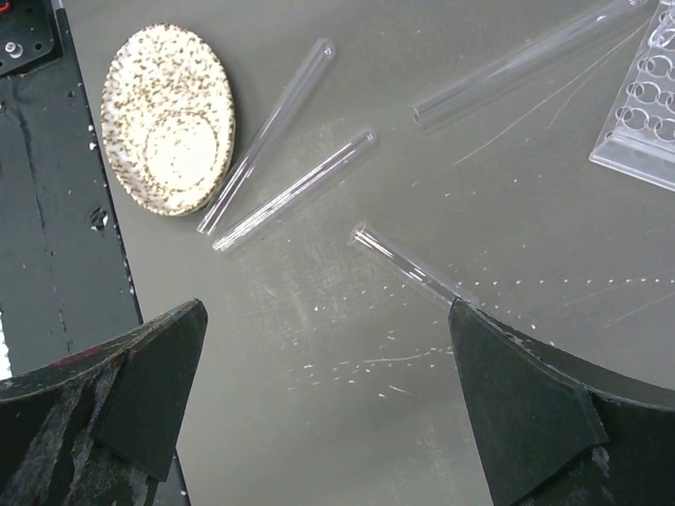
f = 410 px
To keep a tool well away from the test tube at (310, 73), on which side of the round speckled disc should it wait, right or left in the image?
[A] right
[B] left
[B] left
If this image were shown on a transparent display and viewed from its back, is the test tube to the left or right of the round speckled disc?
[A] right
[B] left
[B] left
